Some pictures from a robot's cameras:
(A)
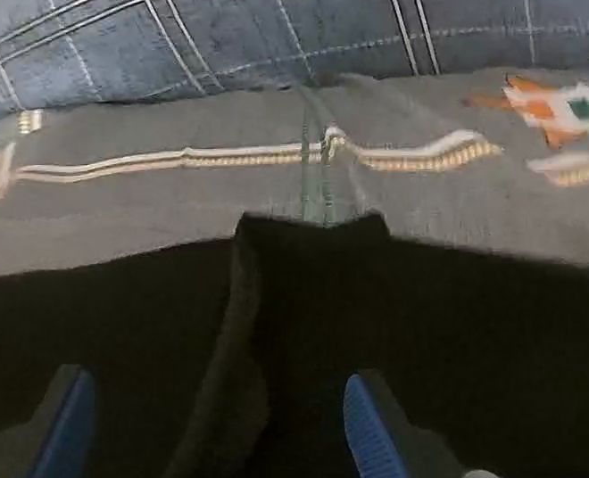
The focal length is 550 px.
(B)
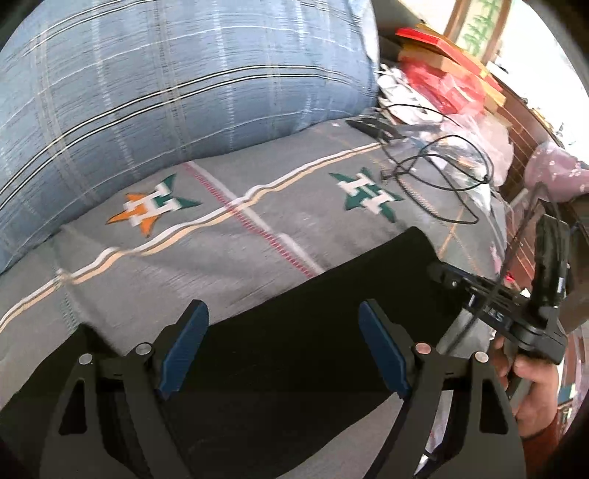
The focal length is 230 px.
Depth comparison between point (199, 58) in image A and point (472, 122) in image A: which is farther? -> Point (199, 58) in image A
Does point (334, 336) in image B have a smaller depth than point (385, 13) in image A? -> Yep
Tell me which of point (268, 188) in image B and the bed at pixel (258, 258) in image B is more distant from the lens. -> Point (268, 188) in image B
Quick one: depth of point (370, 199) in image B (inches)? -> 10.5 in
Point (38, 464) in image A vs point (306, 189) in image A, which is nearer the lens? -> Point (38, 464) in image A
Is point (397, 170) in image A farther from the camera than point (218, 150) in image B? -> Nope
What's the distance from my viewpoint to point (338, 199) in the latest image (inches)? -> 10.1 in
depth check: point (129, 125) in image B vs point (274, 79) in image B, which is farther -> Point (274, 79) in image B
